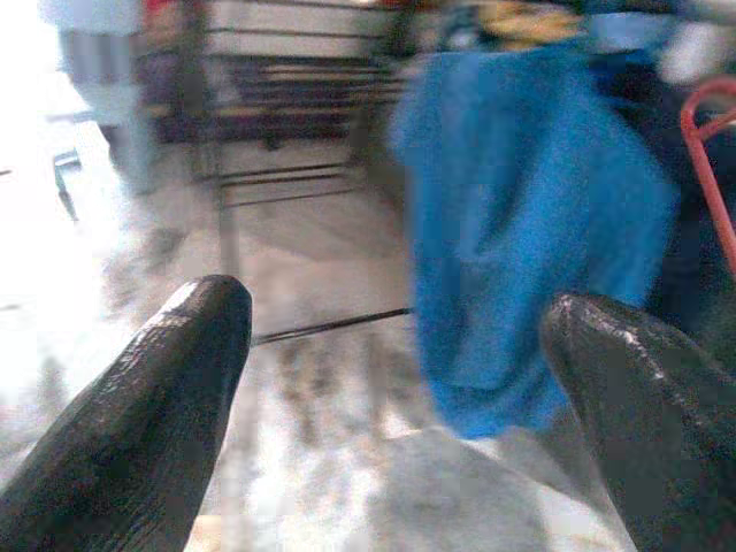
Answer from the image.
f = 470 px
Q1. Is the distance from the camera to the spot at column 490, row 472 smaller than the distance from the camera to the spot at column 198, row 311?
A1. no

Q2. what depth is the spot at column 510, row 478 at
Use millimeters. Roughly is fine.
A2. around 976 millimetres

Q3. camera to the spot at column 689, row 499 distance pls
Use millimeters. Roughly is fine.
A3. around 62 millimetres

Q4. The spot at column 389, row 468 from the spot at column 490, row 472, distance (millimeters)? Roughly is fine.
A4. around 214 millimetres

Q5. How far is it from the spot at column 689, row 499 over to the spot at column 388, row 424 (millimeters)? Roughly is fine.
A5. around 1012 millimetres

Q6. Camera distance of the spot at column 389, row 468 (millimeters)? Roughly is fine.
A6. around 955 millimetres

